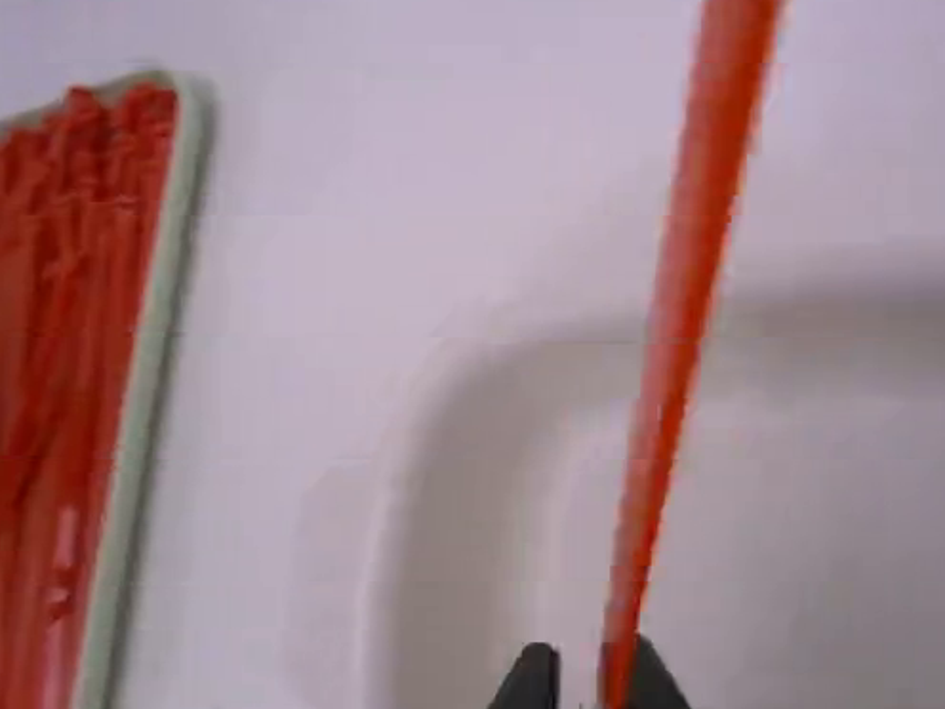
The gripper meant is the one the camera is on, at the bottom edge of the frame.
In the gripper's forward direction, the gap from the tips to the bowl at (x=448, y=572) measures 81 mm.
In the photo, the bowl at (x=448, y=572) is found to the left of the gripper.
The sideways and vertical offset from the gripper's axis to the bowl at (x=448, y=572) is 35 mm to the left and 47 mm down.
